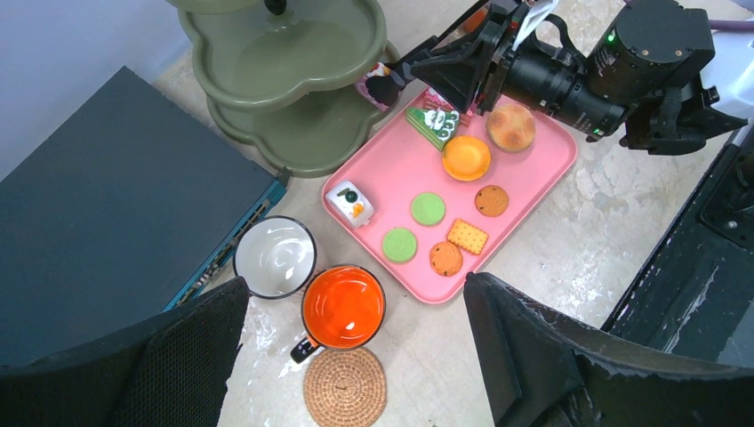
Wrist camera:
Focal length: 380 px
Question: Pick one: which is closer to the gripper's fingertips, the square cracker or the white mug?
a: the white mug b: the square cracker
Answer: a: the white mug

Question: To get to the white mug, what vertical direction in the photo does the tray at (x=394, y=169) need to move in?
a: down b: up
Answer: a: down

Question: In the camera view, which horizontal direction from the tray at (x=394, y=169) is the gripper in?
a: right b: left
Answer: b: left

